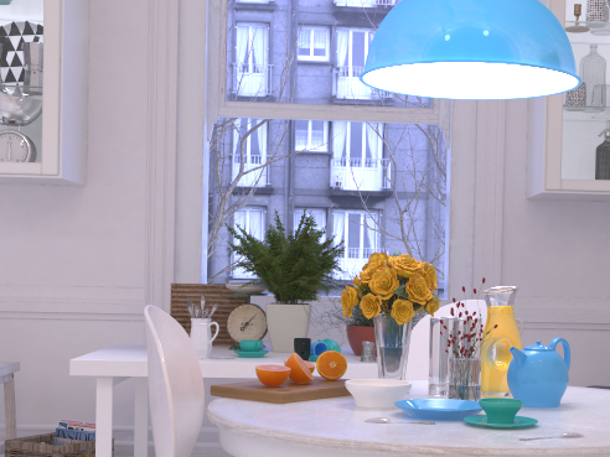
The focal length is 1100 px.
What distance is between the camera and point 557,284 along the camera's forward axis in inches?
178

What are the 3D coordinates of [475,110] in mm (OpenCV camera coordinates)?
(712, -493, 4587)

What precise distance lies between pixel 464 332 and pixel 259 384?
1.63 ft

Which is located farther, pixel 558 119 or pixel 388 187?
pixel 388 187

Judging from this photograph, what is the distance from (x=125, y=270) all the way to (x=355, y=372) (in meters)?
1.41

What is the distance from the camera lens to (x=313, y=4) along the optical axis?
4739 mm

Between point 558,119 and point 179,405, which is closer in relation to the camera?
point 179,405

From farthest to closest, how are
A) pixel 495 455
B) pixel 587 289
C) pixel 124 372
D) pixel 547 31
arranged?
pixel 587 289 → pixel 124 372 → pixel 547 31 → pixel 495 455

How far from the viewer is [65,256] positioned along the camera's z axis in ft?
15.1

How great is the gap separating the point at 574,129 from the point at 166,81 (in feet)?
5.44

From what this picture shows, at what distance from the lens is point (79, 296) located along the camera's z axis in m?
4.58

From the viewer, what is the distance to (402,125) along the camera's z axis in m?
7.90

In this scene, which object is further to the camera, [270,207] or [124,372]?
[270,207]

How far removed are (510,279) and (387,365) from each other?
2.00 metres

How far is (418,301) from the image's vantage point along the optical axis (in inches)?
101

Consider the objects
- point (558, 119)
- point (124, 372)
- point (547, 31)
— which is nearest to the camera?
point (547, 31)

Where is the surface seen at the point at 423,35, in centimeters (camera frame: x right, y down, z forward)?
(28, -45, 259)

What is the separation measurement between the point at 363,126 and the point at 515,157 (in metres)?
3.44

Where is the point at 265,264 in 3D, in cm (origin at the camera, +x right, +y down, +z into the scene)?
(-14, 13, 393)

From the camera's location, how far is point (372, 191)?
7.90m

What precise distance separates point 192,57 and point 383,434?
2.92 meters

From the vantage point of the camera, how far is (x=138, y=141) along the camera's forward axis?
4595 millimetres

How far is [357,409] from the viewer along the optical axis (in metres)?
2.33
